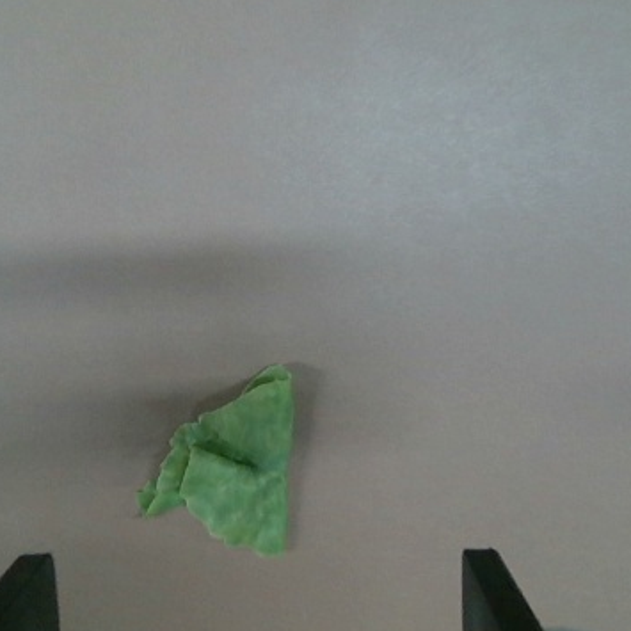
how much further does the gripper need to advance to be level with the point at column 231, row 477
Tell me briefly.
Approximately 238 mm.
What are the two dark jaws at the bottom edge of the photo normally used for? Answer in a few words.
Gripping and holding objects
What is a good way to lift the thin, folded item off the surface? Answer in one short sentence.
Pinch it gently at a raised fold and lift slowly so it doesn't tear.
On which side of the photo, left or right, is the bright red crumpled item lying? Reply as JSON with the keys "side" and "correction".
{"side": "left", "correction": "The crumpled item is green, not red."}
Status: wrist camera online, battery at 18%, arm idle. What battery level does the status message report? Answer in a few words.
18%
